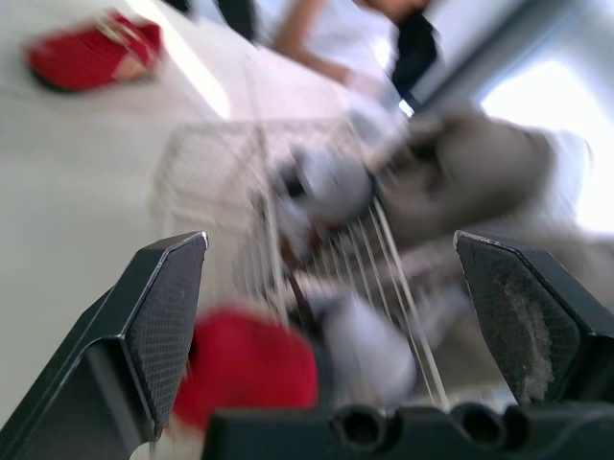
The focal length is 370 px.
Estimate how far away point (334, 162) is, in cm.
27.1
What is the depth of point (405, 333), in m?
0.211
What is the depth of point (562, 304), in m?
0.063
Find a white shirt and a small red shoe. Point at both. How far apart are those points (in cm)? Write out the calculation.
White shirt: at (350, 35), depth ≈ 88.4 cm
Small red shoe: at (111, 50), depth ≈ 41.4 cm
Gap in the image plane ≈ 41.8 cm
Depth gap = 88.4 - 41.4 = 47.0 cm
Straight-line distance = √(gap in the image plane² + depth gap²) = √(41.8² + 47.0²) = 62.9 cm
